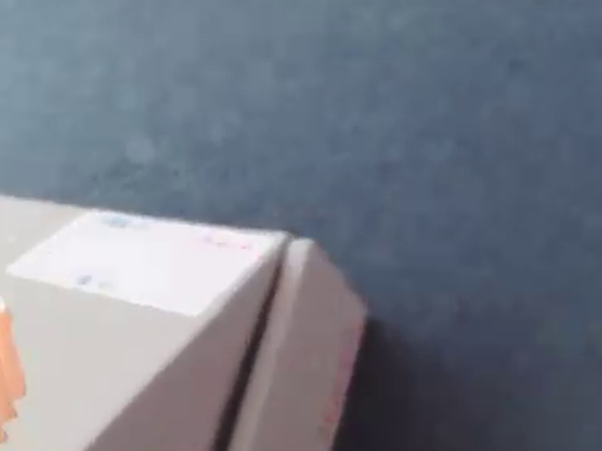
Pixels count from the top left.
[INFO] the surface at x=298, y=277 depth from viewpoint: 26.7 cm
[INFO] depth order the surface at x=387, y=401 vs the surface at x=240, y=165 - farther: The surface at x=240, y=165
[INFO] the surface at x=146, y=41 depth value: 42.9 cm
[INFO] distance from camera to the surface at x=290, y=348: 26.9 cm
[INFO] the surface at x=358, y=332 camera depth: 33.0 cm
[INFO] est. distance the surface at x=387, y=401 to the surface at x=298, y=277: 8.6 cm
